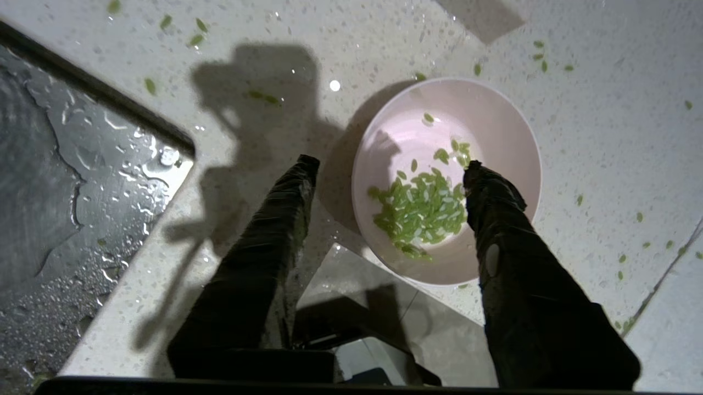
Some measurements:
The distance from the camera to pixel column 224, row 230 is 23.5 centimeters.
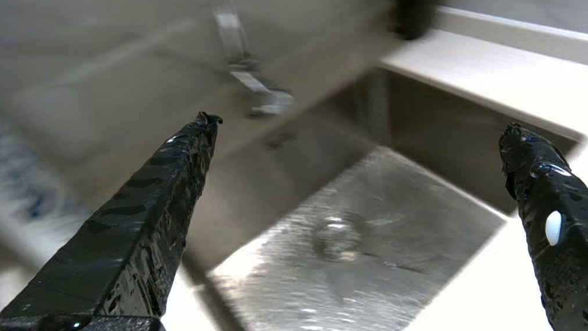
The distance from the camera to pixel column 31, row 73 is 55.6 centimeters.
